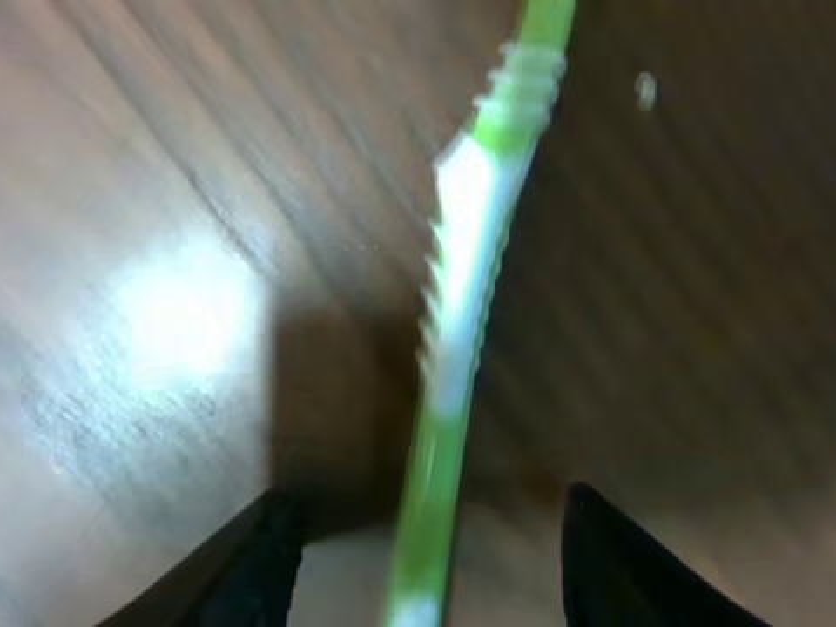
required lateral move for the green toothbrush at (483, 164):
right
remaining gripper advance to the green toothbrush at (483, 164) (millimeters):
11
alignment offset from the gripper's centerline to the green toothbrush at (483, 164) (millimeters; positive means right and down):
11, -56
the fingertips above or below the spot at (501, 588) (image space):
above
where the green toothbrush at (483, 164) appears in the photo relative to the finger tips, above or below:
above
